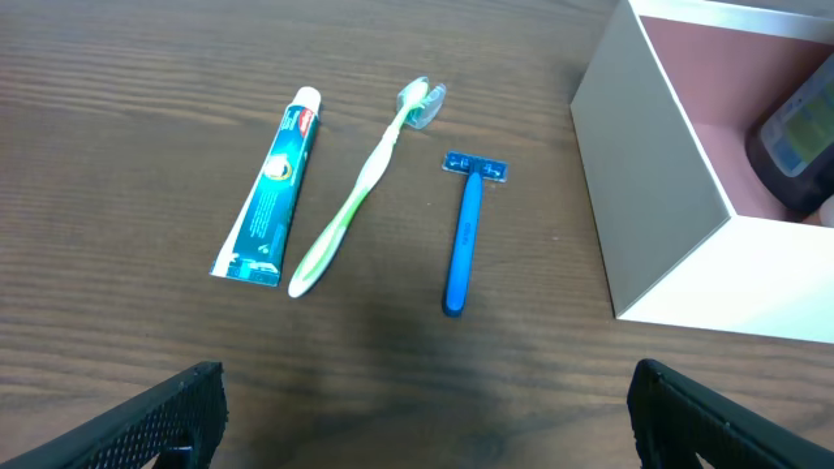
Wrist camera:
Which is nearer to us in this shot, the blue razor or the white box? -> The white box, by the look of it.
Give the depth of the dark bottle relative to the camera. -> 28.5 cm or so.
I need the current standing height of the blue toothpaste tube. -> It stands 2.0 cm high.
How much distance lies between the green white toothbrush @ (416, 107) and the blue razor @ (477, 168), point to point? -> Looks like 6.7 cm.
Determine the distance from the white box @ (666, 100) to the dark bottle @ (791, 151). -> Around 15.7 cm.
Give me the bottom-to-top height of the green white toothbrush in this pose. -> It's 1.8 cm tall.
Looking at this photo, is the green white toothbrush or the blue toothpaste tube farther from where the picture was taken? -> It's the green white toothbrush.
